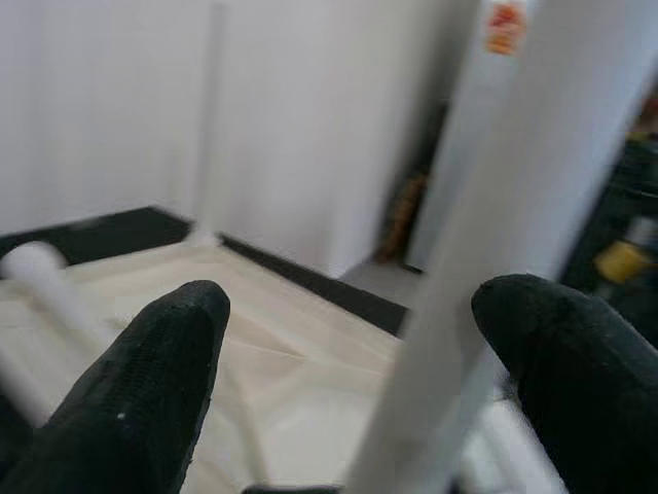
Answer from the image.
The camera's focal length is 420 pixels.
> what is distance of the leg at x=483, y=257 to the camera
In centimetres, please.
Depth: 9.9cm.
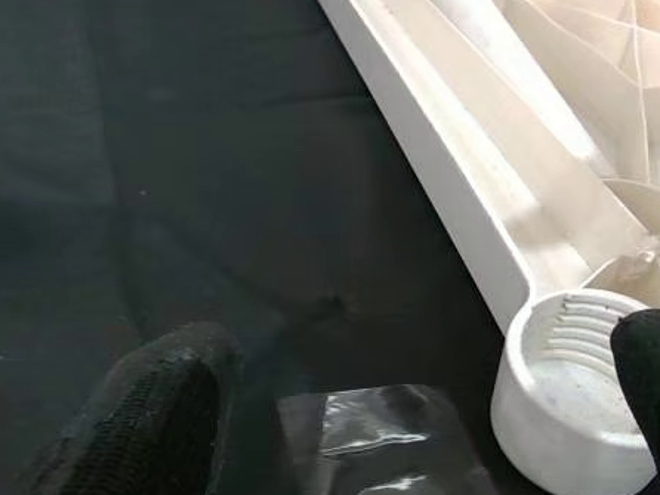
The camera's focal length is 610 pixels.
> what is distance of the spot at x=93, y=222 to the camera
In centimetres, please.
Depth: 25.9cm.
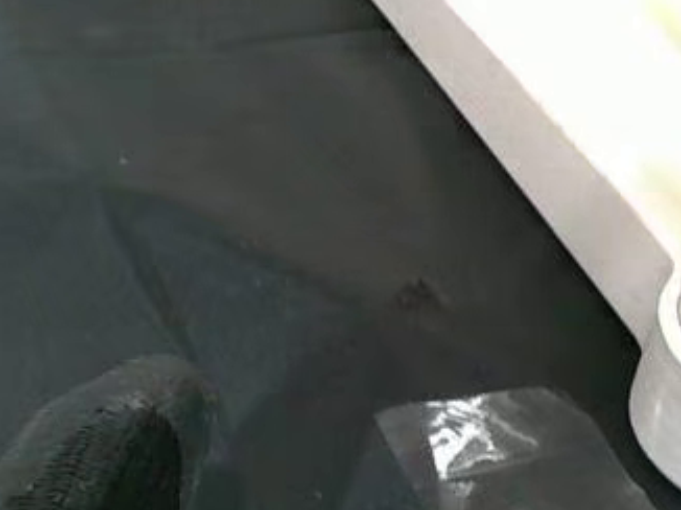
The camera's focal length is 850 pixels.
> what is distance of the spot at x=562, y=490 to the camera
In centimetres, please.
Depth: 18.0cm.
